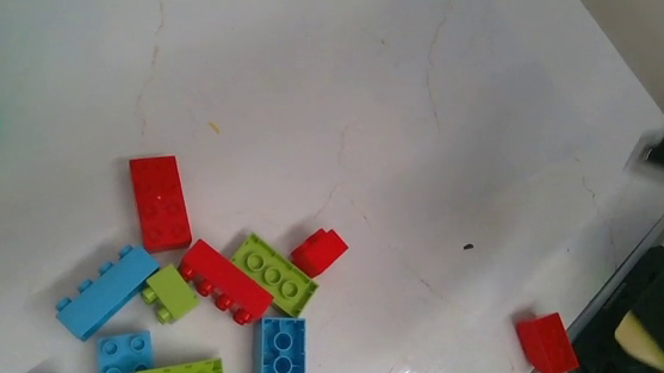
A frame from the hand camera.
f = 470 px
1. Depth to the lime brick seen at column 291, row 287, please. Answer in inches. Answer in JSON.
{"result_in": 13.5}
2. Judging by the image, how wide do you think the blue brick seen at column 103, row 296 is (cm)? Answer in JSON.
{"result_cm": 2.2}
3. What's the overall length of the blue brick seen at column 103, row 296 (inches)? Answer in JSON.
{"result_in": 2.5}
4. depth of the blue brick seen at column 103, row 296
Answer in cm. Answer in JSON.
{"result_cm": 28.0}
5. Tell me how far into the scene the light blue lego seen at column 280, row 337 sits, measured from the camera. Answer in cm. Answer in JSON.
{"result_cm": 32.5}
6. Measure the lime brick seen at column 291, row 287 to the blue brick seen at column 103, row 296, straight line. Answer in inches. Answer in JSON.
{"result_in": 5.1}
